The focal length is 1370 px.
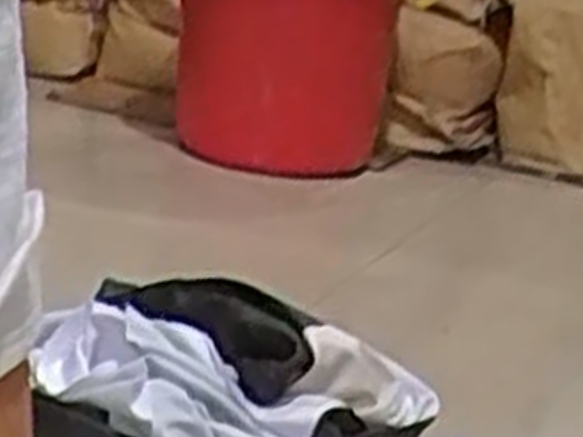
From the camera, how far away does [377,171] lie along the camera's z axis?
177.9 cm

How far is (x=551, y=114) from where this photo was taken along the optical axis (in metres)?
1.866

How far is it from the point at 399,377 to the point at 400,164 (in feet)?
2.843

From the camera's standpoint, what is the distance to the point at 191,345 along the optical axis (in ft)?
3.052

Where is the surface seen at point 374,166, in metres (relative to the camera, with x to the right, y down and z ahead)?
(0.106, -0.068, 1.792)

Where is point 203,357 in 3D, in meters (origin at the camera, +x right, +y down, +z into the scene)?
(-0.059, 0.094, 0.923)

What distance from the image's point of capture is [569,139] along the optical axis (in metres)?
1.868

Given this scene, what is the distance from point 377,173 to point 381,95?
101mm

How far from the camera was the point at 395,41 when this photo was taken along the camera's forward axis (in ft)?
5.840

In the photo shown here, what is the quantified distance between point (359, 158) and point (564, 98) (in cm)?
29.3

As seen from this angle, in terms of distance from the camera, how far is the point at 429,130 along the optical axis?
73.04 inches

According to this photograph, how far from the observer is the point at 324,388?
0.872 meters

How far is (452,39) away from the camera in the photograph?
1.805 meters

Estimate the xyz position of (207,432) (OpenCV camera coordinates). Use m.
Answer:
(-0.054, 0.136, 0.872)

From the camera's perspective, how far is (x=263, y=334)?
36.58 inches

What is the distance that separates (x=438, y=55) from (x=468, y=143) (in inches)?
5.46

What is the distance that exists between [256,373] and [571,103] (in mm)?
1074
